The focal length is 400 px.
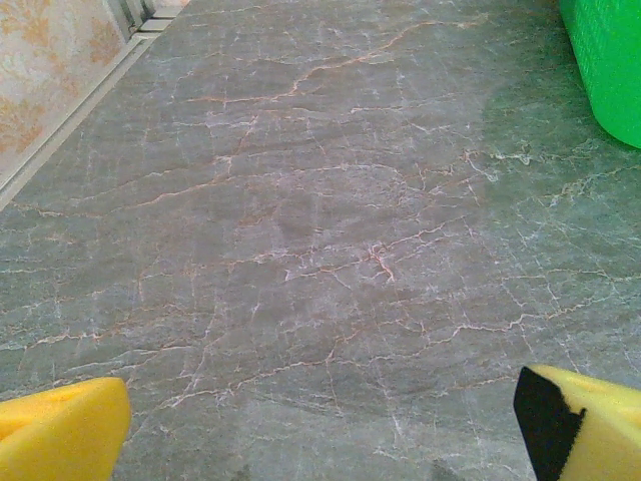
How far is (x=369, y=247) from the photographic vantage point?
194 millimetres

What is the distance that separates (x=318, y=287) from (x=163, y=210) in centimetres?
10.2

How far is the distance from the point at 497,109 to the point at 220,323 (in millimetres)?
214

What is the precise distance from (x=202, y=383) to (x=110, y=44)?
1.352 feet

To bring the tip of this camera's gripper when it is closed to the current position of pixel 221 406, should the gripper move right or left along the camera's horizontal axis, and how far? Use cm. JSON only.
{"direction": "left", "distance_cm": 3.8}

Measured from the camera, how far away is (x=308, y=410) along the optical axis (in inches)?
5.90

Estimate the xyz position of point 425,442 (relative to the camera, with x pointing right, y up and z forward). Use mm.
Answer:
(39, -72, 140)

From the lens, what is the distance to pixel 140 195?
0.23m

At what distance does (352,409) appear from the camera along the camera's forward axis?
14.9 cm

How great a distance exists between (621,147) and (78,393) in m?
0.28

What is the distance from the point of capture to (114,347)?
0.565 feet

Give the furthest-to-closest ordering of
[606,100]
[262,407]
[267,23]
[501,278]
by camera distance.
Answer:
[267,23]
[606,100]
[501,278]
[262,407]

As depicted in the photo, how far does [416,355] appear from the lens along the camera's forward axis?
0.522 feet

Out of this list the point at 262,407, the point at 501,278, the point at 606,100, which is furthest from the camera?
the point at 606,100

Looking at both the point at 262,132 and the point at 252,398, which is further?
the point at 262,132

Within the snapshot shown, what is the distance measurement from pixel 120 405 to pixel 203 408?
0.07m

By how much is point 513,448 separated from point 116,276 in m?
0.19

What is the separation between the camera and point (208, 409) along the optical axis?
15.3 centimetres

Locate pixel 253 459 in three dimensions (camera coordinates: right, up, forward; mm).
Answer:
(-22, -78, 141)

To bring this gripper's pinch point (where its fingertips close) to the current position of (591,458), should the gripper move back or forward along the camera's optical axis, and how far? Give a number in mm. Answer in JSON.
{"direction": "back", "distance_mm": 24}

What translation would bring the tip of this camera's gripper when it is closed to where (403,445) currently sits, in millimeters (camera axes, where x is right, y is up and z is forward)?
(30, -38, 46)

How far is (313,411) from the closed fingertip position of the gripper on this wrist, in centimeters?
6.3

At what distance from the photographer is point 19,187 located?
0.24 metres

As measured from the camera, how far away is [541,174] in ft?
0.70

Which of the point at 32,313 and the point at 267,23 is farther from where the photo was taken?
the point at 267,23

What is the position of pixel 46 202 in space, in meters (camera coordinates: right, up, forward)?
(-0.160, 0.023, 0.232)

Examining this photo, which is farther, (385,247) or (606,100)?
(606,100)
